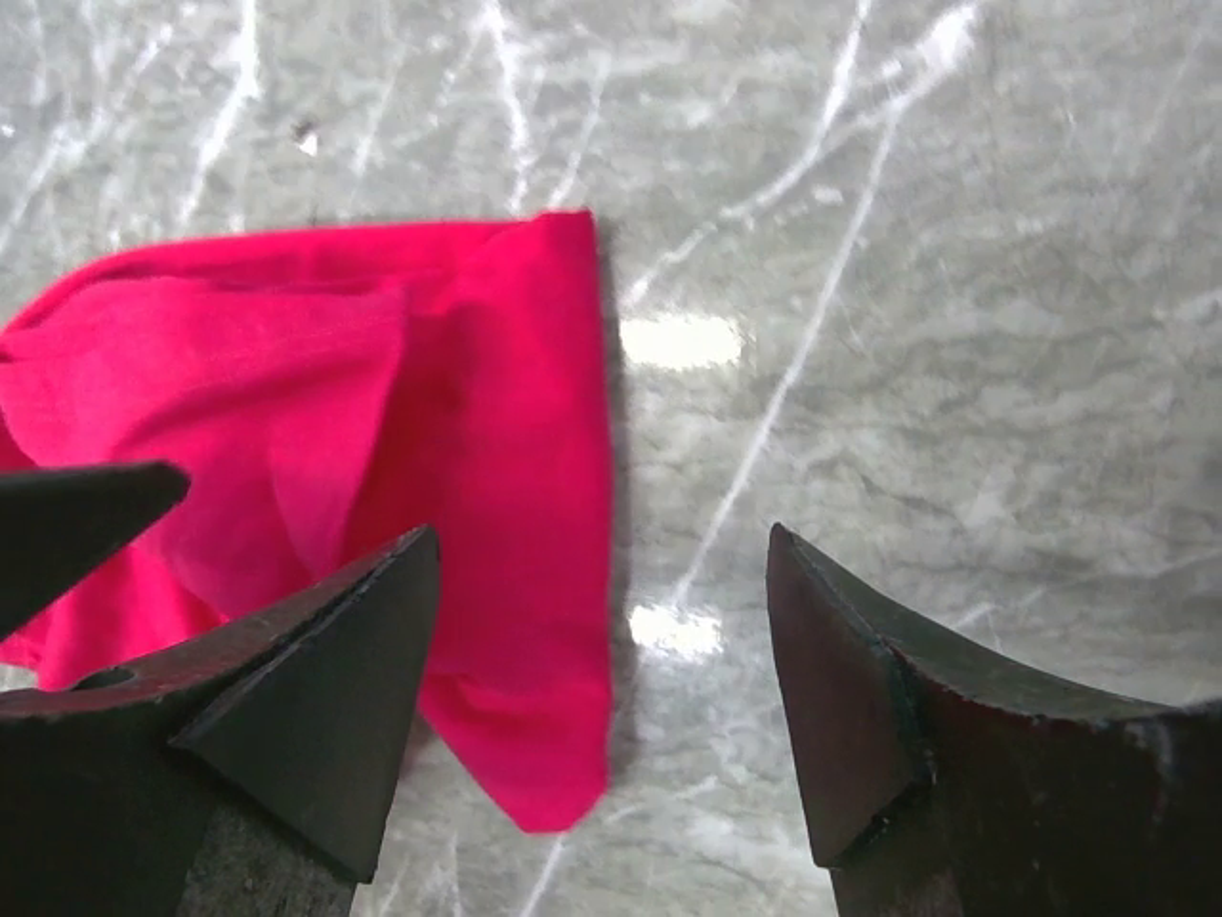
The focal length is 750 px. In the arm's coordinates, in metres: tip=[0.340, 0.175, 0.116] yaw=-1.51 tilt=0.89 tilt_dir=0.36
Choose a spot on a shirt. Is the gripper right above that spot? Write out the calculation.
Shirt: pixel (518, 575)
Going straight down, the gripper lands at: (723, 501)
Offset right in the image ≈ -0.062 m
Offset up in the image ≈ -0.024 m
Image right, in the arm's axes = (cos(yaw), sin(yaw)) = (cos(-1.51), sin(-1.51)) = (0.061, -0.998)
Image up, in the arm's axes = (-sin(yaw), cos(yaw)) = (0.998, 0.061)
Move = offset right · image right + offset up · image up = -0.062 · (0.061, -0.998) + (-0.024) · (0.998, 0.061) = (-0.028, 0.060) m
New position = tip + move = (0.340, 0.175) + (-0.028, 0.060) = (0.312, 0.235) m
Length of the move = √((-0.028)² + 0.060²) = 0.066 m
Lined up (within 0.02 m)? 0.066 ≥ 0.02, so no
